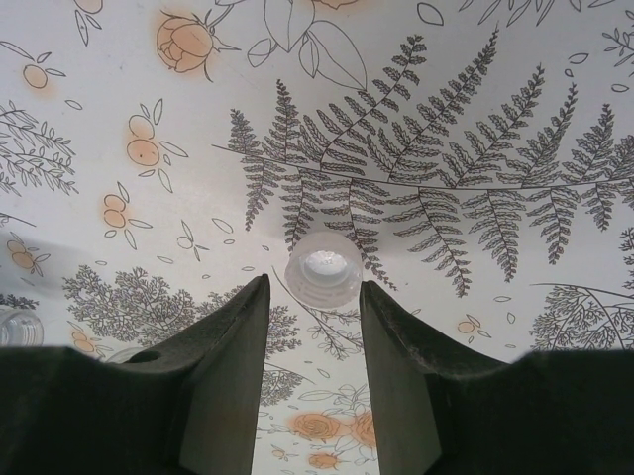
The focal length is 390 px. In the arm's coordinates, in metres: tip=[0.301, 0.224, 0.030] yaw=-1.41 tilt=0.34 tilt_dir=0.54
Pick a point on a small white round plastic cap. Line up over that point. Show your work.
Small white round plastic cap: pixel (322, 274)
Spot straight below the gripper: (319, 265)
Offset right in the picture ≈ 0.001 m
Offset up in the picture ≈ -0.003 m
Picture right, in the arm's axes = (cos(yaw), sin(yaw)) = (cos(-1.41), sin(-1.41)) = (0.160, -0.987)
Picture up, in the arm's axes = (-sin(yaw), cos(yaw)) = (0.987, 0.160)
Move = offset right · picture right + offset up · picture up = 0.001 · (0.160, -0.987) + (-0.003) · (0.987, 0.160) = (-0.003, -0.001) m
Target = tip + move = (0.301, 0.224) + (-0.003, -0.001) = (0.298, 0.223) m
Length of the move = √((-0.003)² + (-0.001)²) = 0.003 m
Lined up before the move (within 0.02 m)? 0.003 < 0.02, so yes
